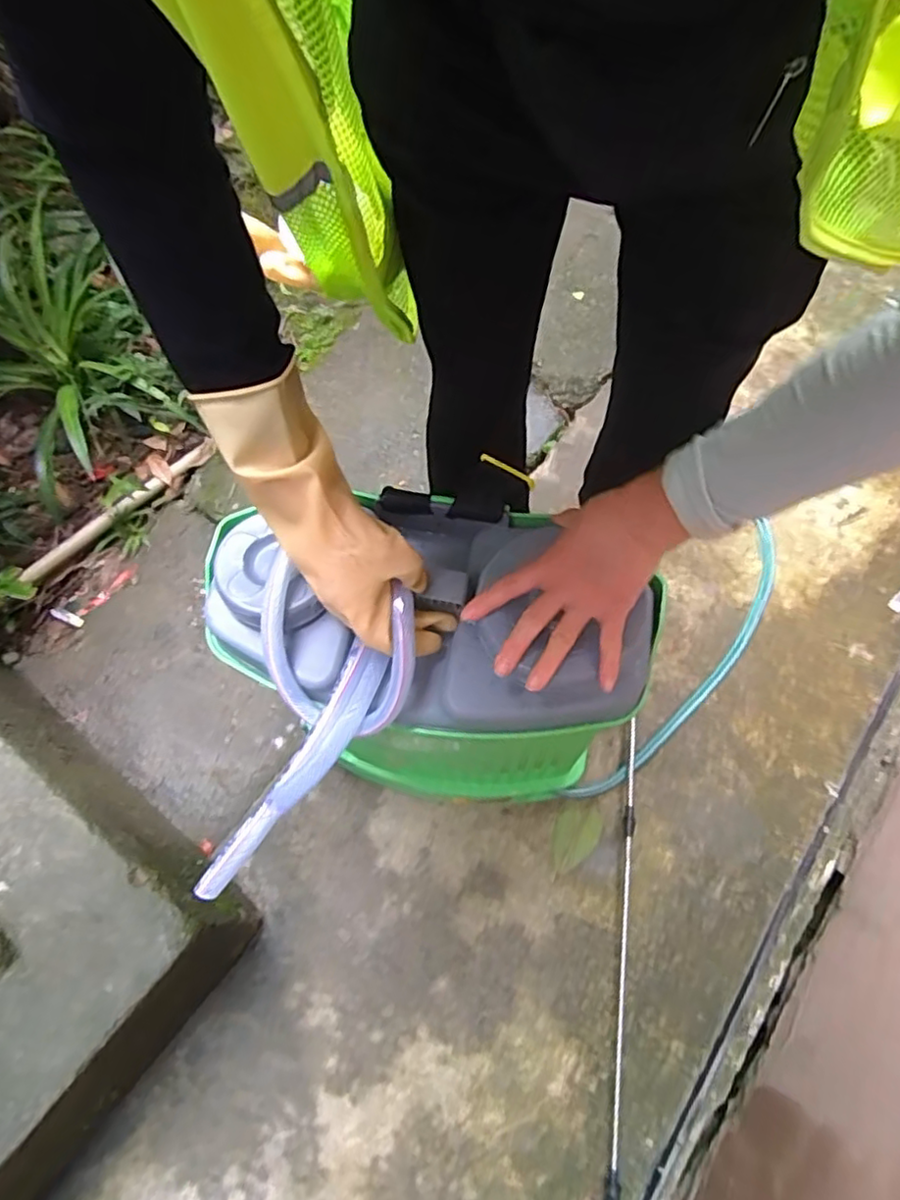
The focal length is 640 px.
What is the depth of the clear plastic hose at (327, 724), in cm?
49.2
